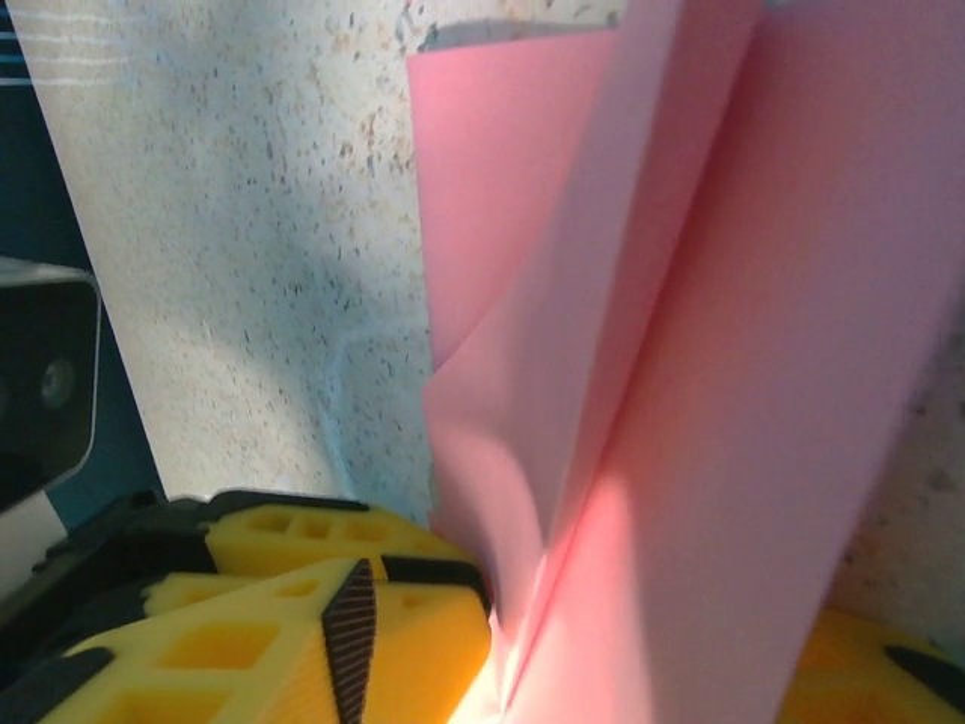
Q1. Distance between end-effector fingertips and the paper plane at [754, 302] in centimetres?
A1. 5.8cm

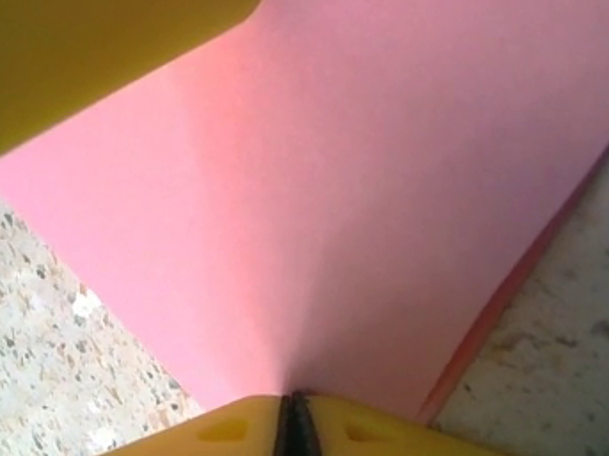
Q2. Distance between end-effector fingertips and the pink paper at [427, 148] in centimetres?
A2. 4.6cm

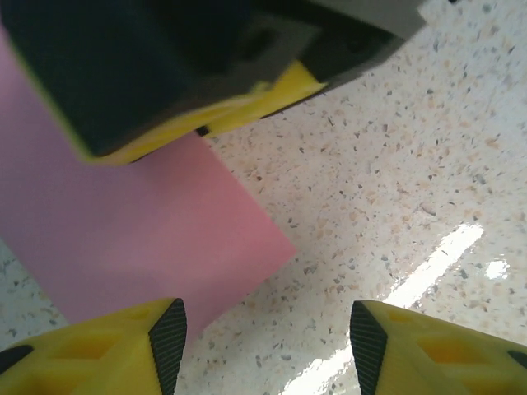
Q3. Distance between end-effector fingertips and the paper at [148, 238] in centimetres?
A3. 6.8cm

